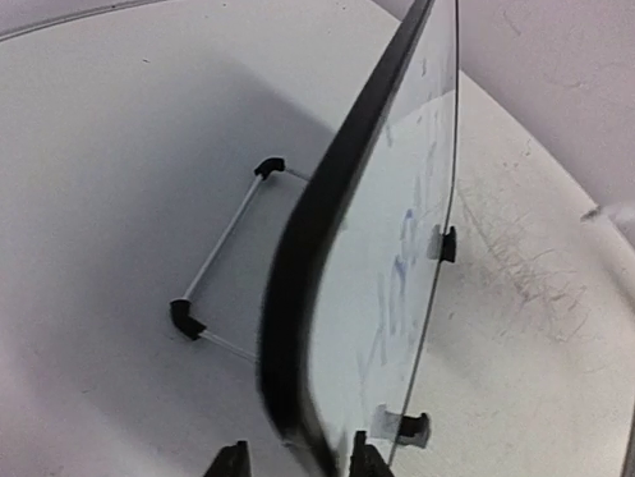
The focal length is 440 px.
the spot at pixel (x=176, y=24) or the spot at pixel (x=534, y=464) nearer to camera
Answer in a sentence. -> The spot at pixel (x=534, y=464) is nearer.
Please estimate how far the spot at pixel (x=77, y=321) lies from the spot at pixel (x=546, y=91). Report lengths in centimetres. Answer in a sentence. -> It comes to 68.4 centimeters.
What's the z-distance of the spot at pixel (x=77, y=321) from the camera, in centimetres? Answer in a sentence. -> It's about 21.5 centimeters away.
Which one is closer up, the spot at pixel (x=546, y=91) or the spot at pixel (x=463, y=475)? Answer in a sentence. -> Pretty sure it's the spot at pixel (x=463, y=475).
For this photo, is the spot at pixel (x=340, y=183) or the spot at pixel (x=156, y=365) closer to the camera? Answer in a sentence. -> It's the spot at pixel (x=340, y=183).
